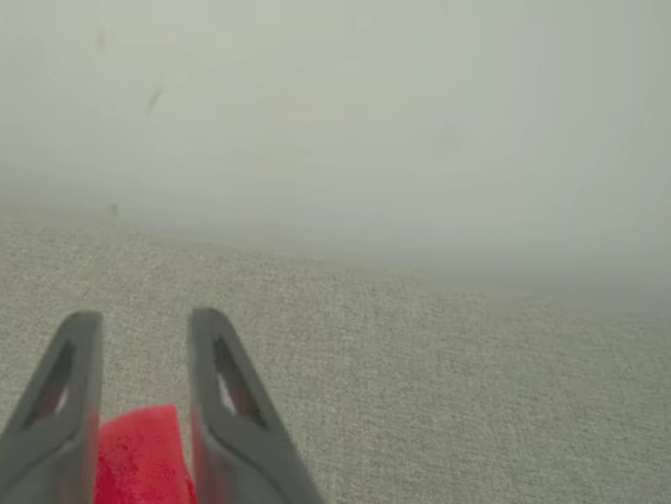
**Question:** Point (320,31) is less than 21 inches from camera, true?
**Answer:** yes

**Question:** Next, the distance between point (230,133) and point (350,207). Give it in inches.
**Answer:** 3.6

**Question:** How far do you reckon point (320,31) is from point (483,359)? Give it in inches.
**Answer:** 8.1

